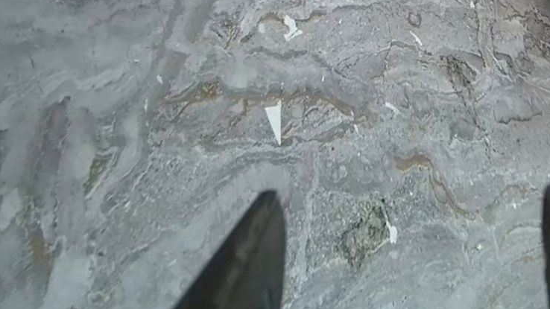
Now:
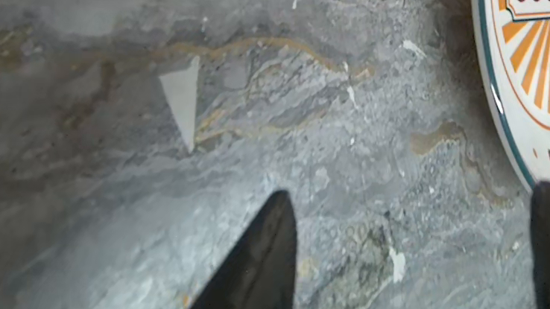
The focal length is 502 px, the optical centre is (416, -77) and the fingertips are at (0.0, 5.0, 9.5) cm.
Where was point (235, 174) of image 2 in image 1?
[300, 159]
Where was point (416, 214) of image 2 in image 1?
[401, 205]
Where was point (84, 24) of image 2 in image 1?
[236, 82]
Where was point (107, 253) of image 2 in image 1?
[248, 183]
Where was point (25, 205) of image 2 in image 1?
[219, 155]
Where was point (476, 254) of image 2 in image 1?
[447, 242]
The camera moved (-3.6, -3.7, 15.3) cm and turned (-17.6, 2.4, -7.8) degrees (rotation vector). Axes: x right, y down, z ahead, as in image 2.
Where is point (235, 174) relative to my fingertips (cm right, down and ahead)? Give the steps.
Match in image 1: (300, 159)
Lens distortion: small
Without the rotation = (300, 159) rotated by (17.6, -2.4, 7.8) degrees = (269, -26)
Parallax in y = -26 - 174 = -200 px
Pixels from centre = -26 - (-77) = 51 px
Depth = (focal length * move down - pixels from centre * move ahead) / parallax = (502 * (-3.7) - 51 * 15.3) / (-200) = (-1857.4 - 780.3) / (-200) = -2637.7 / (-200) = 13.2 cm
Right of the camera ≈ -4.7 cm
Down from the camera ≈ 6.2 cm
Offset = (right, down, depth) - fingertips = (-4.7, 6.2, 13.2) - (0.0, 5.0, 9.5) = (-4.7, 1.2, 3.7) cm
Between the fingers? no
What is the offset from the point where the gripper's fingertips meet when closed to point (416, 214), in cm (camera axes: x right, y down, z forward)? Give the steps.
Match in image 1: (401, 205)
Lens distortion: small
Without the rotation = (401, 205) rotated by (17.6, -2.4, 7.8) degrees = (358, 23)
Parallax in y = 23 - 214 = -191 px
Pixels from centre = 23 - (-77) = 100 px
Depth = (focal length * move down - pixels from centre * move ahead) / parallax = (502 * (-3.7) - 100 * 15.3) / (-191) = (-1857.4 - 1530) / (-191) = -3387.4 / (-191) = 17.7 cm
Right of the camera ≈ 0.0 cm
Down from the camera ≈ 9.6 cm
Offset = (right, down, depth) - fingertips = (0.0, 9.6, 17.7) - (0.0, 5.0, 9.5) = (0.0, 4.6, 8.2) cm
Between the fingers? no
